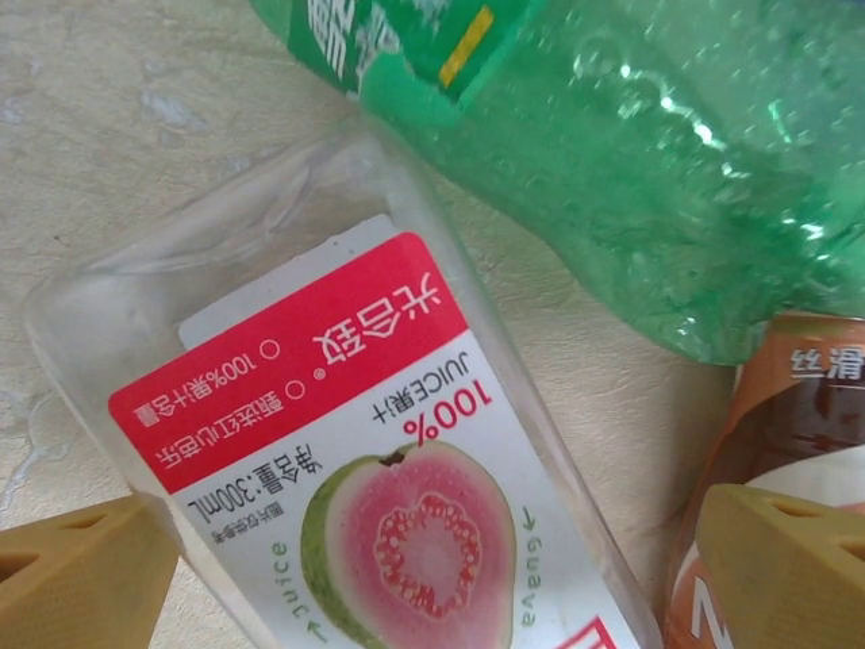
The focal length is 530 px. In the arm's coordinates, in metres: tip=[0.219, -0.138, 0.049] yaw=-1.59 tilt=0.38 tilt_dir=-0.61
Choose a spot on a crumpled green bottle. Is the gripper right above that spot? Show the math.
Crumpled green bottle: at (676, 176)
Spot straight below the gripper: (431, 513)
Error right in the image ≈ 0.032 m
Error up in the image ≈ 0.058 m
Image right, in the arm's axes = (cos(yaw), sin(yaw)) = (cos(-1.59), sin(-1.59)) = (-0.019, -1.000)
Image up, in the arm's axes = (-sin(yaw), cos(yaw)) = (1.000, -0.019)
Move = error right × image right + error up × image up = 0.032 × (-0.019, -1.000) + 0.058 × (1.000, -0.019) = (0.057, -0.033) m
Target = tip + move = (0.219, -0.138) + (0.057, -0.033) = (0.276, -0.171) m
Length of the move = √(0.057² + (-0.033)²) = 0.066 m
Lined up (within 0.02 m)? 0.066 ≥ 0.02, so no
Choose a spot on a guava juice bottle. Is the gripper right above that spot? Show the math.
Guava juice bottle: at (391, 487)
Spot straight below the gripper: (431, 513)
Error right in the image ≈ -0.009 m
Error up in the image ≈ 0.011 m
Image right, in the arm's axes = (cos(yaw), sin(yaw)) = (cos(-1.59), sin(-1.59)) = (-0.019, -1.000)
Image up, in the arm's axes = (-sin(yaw), cos(yaw)) = (1.000, -0.019)
Move = error right × image right + error up × image up = -0.009 × (-0.019, -1.000) + 0.011 × (1.000, -0.019) = (0.011, 0.009) m
Target = tip + move = (0.219, -0.138) + (0.011, 0.009) = (0.230, -0.129) m
Length of the move = √(0.011² + 0.009²) = 0.014 m
Lined up (within 0.02 m)? 0.014 < 0.02, so yes
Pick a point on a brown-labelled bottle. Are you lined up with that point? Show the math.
Brown-labelled bottle: at (798, 406)
Spot straight below the gripper: (431, 513)
Error right in the image ≈ 0.080 m
Error up in the image ≈ 0.015 m
Image right, in the arm's axes = (cos(yaw), sin(yaw)) = (cos(-1.59), sin(-1.59)) = (-0.019, -1.000)
Image up, in the arm's axes = (-sin(yaw), cos(yaw)) = (1.000, -0.019)
Move = error right × image right + error up × image up = 0.080 × (-0.019, -1.000) + 0.015 × (1.000, -0.019) = (0.013, -0.080) m
Target = tip + move = (0.219, -0.138) + (0.013, -0.080) = (0.232, -0.218) m
Length of the move = √(0.013² + (-0.080)²) = 0.081 m
Lined up (within 0.02 m)? 0.081 ≥ 0.02, so no
